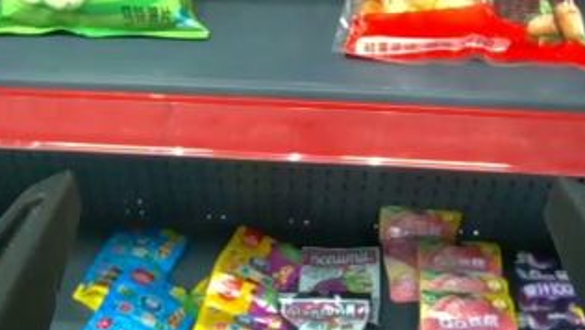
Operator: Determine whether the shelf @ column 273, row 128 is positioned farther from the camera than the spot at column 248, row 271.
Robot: no
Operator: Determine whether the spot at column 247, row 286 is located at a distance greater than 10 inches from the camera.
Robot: yes
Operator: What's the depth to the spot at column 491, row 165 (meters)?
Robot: 0.401 meters
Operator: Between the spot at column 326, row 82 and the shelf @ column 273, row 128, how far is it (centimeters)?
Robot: 4.7 centimeters
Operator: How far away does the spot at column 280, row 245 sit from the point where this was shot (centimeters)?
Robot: 83.3 centimeters
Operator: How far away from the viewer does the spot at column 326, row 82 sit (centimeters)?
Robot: 40.5 centimeters
